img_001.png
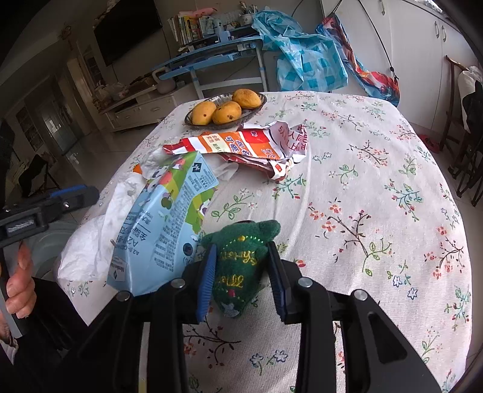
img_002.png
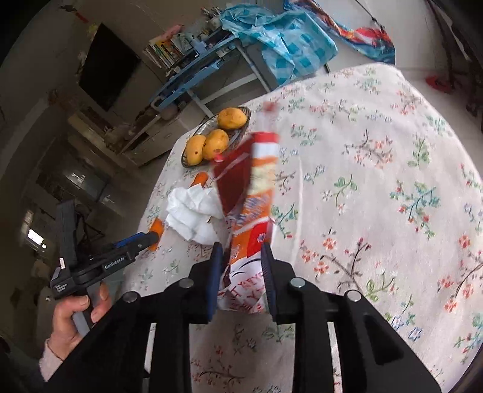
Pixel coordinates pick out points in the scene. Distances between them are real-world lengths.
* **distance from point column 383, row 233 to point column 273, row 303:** 98mm
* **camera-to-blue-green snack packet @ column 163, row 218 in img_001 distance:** 121mm
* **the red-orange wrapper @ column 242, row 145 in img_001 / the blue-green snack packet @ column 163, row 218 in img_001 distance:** 109mm
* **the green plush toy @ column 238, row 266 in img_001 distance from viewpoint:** 99mm
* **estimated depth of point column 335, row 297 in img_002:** 70mm
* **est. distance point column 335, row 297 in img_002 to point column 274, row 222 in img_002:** 103mm
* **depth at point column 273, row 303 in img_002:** 70mm
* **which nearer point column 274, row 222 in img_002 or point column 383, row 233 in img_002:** Point column 383, row 233 in img_002
